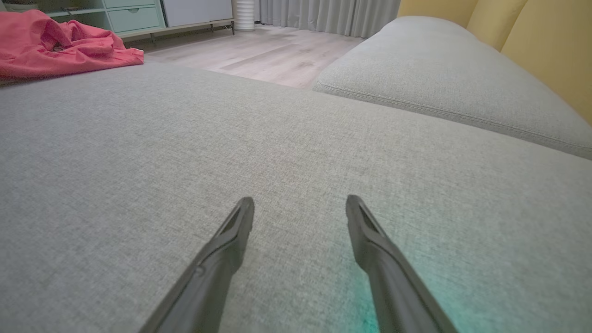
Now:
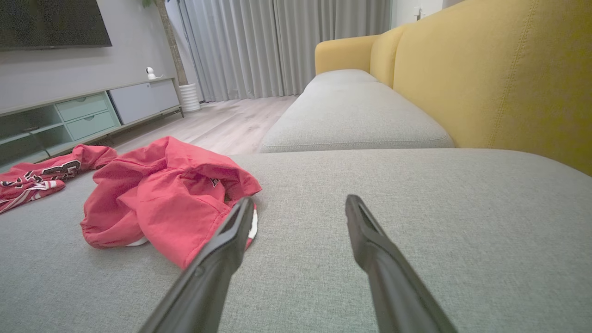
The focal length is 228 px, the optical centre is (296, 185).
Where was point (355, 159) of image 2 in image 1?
[496, 148]
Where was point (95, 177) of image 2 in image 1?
out of view
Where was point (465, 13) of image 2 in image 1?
out of view
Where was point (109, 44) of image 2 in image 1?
out of view
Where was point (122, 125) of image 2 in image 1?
[167, 27]
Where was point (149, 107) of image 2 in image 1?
[199, 13]
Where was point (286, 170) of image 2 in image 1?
[365, 134]
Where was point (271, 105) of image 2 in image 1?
[332, 43]
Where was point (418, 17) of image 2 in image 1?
out of view
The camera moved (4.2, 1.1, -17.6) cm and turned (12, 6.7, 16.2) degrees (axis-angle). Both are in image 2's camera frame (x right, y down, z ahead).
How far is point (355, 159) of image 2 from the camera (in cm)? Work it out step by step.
In image 1: (496, 148)
Lens distortion: too large to triangulate
Depth ≈ 40.5 cm
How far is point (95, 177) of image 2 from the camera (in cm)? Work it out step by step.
In image 1: out of view, so can't triangulate
Depth ≈ 27.3 cm
